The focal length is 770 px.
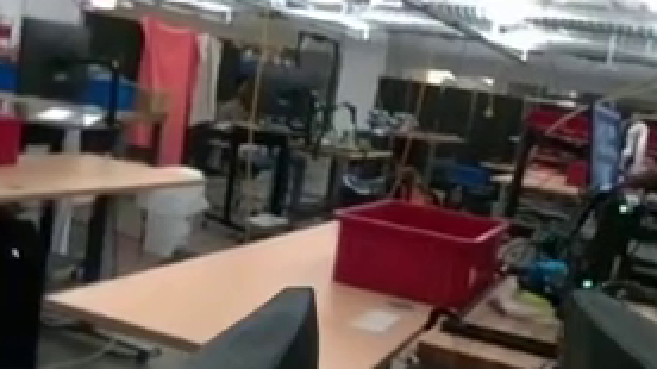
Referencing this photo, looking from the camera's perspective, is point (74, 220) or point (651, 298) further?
point (74, 220)

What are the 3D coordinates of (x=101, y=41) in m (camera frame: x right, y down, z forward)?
(-1.487, -0.938, 5.185)

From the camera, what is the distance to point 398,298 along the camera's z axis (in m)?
2.247

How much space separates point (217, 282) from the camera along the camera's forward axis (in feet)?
7.144

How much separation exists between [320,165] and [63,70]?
76.41 inches

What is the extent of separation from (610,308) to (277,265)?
2415 mm

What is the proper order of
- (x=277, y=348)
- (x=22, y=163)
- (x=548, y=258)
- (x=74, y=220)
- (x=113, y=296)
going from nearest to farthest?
(x=277, y=348) < (x=113, y=296) < (x=548, y=258) < (x=22, y=163) < (x=74, y=220)

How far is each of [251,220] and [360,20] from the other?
67.31 inches

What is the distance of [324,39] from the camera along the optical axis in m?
5.855

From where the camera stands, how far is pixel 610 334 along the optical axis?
0.284ft

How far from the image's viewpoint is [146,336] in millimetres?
1696

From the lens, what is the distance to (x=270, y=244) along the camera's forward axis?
282.4cm

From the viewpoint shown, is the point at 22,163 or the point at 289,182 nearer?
the point at 22,163

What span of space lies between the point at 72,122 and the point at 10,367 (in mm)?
1635

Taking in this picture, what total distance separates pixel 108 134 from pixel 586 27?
337.6 centimetres

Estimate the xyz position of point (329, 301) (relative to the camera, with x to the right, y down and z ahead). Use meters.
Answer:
(0.006, 0.322, 2.132)

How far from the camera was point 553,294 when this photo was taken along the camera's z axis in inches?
88.08

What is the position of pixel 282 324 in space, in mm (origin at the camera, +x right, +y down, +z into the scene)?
(-5, 16, 91)

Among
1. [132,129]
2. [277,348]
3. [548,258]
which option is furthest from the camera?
[132,129]

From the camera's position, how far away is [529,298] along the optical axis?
2.364 m

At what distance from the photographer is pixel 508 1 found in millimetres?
5562

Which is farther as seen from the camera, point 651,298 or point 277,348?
point 651,298

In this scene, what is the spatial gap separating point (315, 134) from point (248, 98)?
0.563 meters
